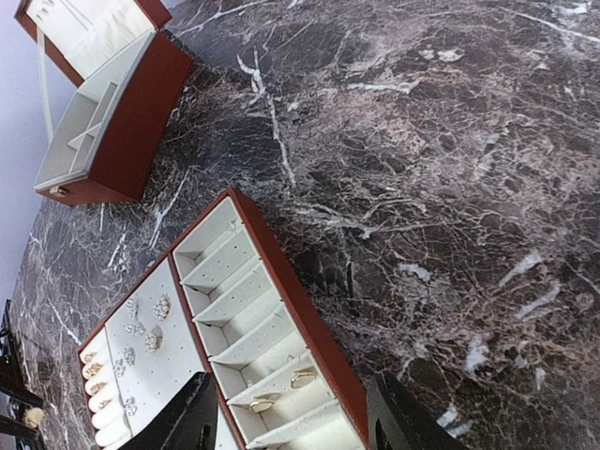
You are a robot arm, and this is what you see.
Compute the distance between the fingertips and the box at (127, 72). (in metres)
0.299 metres
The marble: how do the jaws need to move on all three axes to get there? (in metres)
0.062 metres right / 0.060 metres up / 0.099 metres forward
